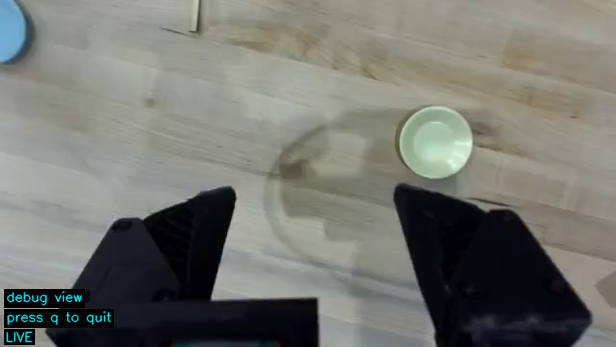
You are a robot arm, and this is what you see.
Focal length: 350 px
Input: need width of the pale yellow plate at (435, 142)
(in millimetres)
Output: approx. 84 mm
